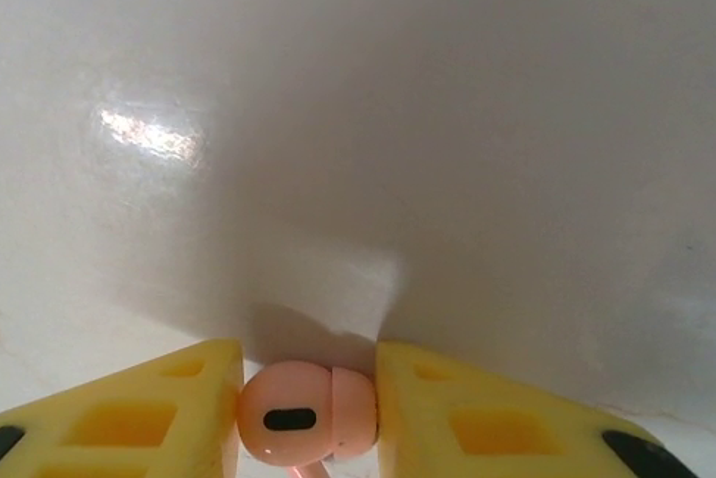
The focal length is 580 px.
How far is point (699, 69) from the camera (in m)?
0.062
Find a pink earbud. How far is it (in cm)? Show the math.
Pixel: (306, 414)
Edge pixels: (255, 375), (357, 455)
Apparent size = √((357 - 255)² + (455 - 375)²) = 130 px
Physical size ≈ 2.0 cm
Distance = focal length · physical size / apparent size = 580 · 2.0 / 130 = 8.9 cm
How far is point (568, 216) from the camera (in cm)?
7.4
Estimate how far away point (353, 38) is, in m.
0.068
